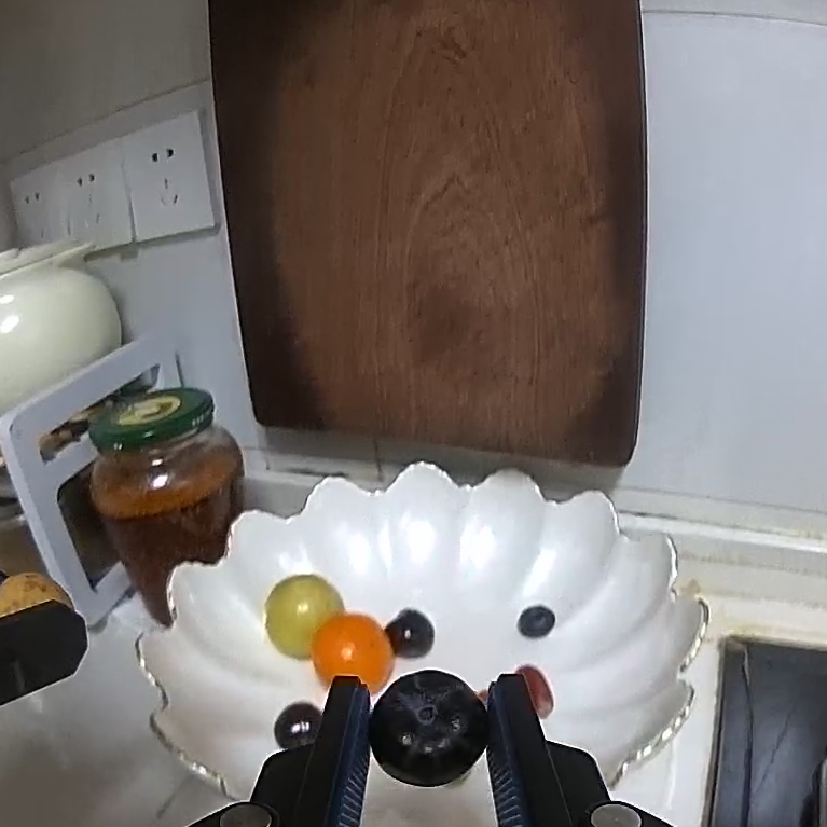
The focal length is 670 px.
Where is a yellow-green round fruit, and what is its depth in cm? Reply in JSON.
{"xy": [302, 612], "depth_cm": 36.9}
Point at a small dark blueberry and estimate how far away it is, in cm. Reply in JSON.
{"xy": [429, 729], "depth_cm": 11.6}
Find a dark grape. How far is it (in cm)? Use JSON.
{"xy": [413, 632], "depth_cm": 37.2}
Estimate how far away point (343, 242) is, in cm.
38.1
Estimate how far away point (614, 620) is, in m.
0.369
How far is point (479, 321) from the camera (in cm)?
37.3
